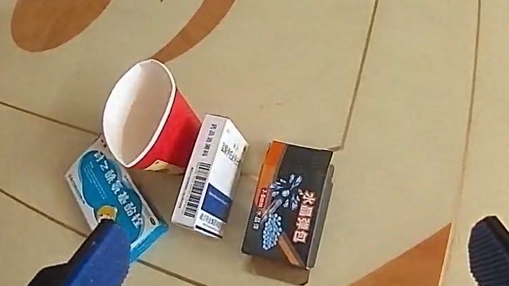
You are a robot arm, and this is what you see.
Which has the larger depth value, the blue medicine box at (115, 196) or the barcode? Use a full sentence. Between the blue medicine box at (115, 196) and the barcode, the greater distance from the camera belongs to the blue medicine box.
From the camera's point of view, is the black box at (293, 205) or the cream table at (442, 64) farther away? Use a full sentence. Between the black box at (293, 205) and the cream table, the one that lies farther from the camera is the cream table.
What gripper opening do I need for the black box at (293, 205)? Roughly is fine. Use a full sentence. To fit around the black box at (293, 205), the fingers should spread 2in.
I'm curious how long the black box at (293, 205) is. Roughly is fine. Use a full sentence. The actual length of the black box at (293, 205) is close to 4in.
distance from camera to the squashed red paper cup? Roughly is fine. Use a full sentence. The camera sees the squashed red paper cup at a depth of 12in.
